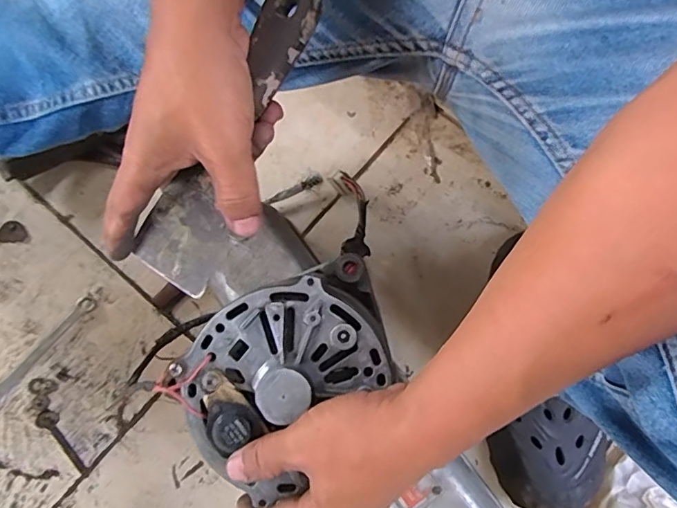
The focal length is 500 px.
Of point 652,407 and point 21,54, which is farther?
point 21,54

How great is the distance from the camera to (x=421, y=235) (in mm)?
595

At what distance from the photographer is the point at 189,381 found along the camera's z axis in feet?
1.082

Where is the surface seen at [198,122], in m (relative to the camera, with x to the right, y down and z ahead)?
(-0.071, -0.067, 0.261)

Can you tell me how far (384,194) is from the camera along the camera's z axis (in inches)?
24.16

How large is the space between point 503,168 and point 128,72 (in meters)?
0.280

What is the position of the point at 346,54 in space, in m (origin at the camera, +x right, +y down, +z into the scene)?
(0.006, -0.138, 0.348)

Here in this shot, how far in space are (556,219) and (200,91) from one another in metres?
0.181

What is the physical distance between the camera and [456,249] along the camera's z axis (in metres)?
0.590

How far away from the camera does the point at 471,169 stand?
0.615 metres

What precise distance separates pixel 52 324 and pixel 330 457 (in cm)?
45.4

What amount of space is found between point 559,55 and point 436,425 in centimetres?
21.3

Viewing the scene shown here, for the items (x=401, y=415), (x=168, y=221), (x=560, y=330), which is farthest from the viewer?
(x=168, y=221)

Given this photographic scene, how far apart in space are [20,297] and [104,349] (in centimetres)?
11.9

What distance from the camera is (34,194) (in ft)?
2.066

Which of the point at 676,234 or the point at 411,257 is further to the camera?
the point at 411,257

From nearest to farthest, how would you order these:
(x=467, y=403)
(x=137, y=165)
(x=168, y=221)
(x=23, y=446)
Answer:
(x=467, y=403), (x=137, y=165), (x=168, y=221), (x=23, y=446)

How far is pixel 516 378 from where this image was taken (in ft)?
0.719

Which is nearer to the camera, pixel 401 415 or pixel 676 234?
pixel 676 234

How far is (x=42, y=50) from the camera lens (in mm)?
374

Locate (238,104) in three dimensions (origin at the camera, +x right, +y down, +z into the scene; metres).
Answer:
(-0.053, -0.079, 0.269)

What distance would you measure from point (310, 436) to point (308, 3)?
23.9 centimetres

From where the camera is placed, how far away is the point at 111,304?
1.939 ft
